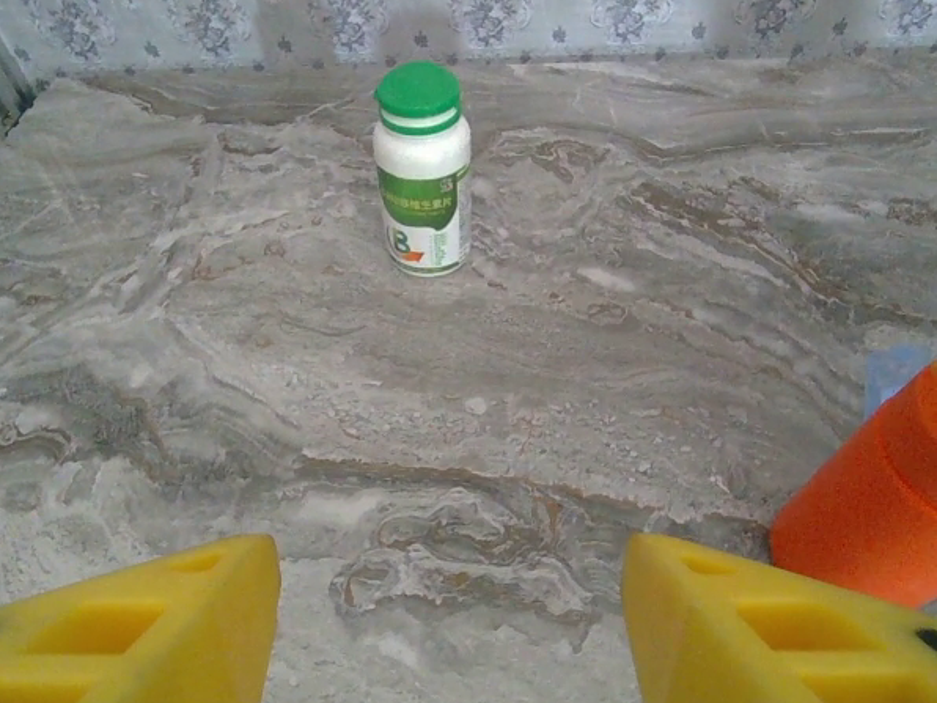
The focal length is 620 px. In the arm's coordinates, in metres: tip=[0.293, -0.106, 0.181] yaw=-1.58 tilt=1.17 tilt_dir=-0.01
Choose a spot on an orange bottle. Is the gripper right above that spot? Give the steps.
Orange bottle: pixel (859, 529)
Spot straight below the gripper: below the image
Gap right in the image ≈ 0.135 m
Gap up in the image ≈ 0.052 m
Image right, in the arm's axes = (cos(yaw), sin(yaw)) = (cos(-1.58), sin(-1.58)) = (-0.009, -1.000)
Image up, in the arm's axes = (-sin(yaw), cos(yaw)) = (1.000, -0.009)
Move = gap right × image right + gap up × image up = 0.135 × (-0.009, -1.000) + 0.052 × (1.000, -0.009) = (0.051, -0.135) m
Target = tip + move = (0.293, -0.106) + (0.051, -0.135) = (0.344, -0.241) m
Length of the move = √(0.051² + (-0.135)²) = 0.144 m
Lined up (within 0.02 m)? 0.144 ≥ 0.02, so no
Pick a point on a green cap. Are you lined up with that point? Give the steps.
Green cap: pixel (418, 88)
Spot straight below the gripper: below the image
Gap right in the image ≈ -0.014 m
Gap up in the image ≈ 0.246 m
Image right, in the arm's axes = (cos(yaw), sin(yaw)) = (cos(-1.58), sin(-1.58)) = (-0.009, -1.000)
Image up, in the arm's axes = (-sin(yaw), cos(yaw)) = (1.000, -0.009)
Move = gap right × image right + gap up × image up = -0.014 × (-0.009, -1.000) + 0.246 × (1.000, -0.009) = (0.246, 0.012) m
Target = tip + move = (0.293, -0.106) + (0.246, 0.012) = (0.539, -0.094) m
Length of the move = √(0.246² + 0.012²) = 0.246 m
Lined up (within 0.02 m)? 0.246 ≥ 0.02, so no
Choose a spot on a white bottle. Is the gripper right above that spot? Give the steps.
White bottle: pixel (422, 131)
Spot straight below the gripper: below the image
Gap right in the image ≈ -0.012 m
Gap up in the image ≈ 0.230 m
Image right, in the arm's axes = (cos(yaw), sin(yaw)) = (cos(-1.58), sin(-1.58)) = (-0.009, -1.000)
Image up, in the arm's axes = (-sin(yaw), cos(yaw)) = (1.000, -0.009)
Move = gap right × image right + gap up × image up = -0.012 × (-0.009, -1.000) + 0.230 × (1.000, -0.009) = (0.230, 0.010) m
Target = tip + move = (0.293, -0.106) + (0.230, 0.010) = (0.523, -0.096) m
Length of the move = √(0.230² + 0.010²) = 0.230 m
Lined up (within 0.02 m)? 0.230 ≥ 0.02, so no
